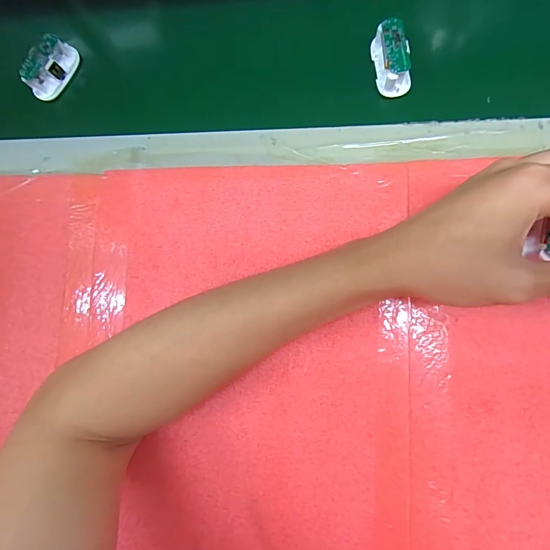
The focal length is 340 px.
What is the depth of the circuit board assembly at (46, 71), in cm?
32.8
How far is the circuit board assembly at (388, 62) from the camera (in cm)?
28.6
